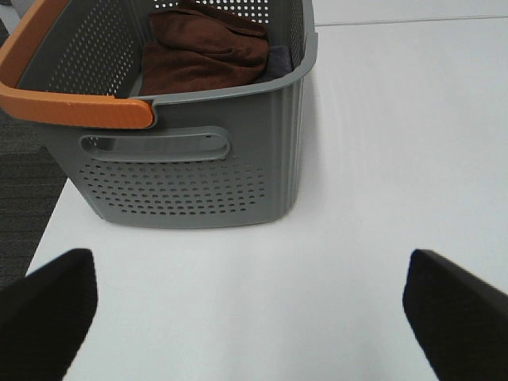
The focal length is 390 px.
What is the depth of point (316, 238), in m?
0.41
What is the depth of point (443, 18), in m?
0.65
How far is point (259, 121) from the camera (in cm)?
28.9
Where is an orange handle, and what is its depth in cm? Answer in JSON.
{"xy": [48, 95], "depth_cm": 28.0}
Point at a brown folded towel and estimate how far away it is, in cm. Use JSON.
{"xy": [205, 49], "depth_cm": 53.3}
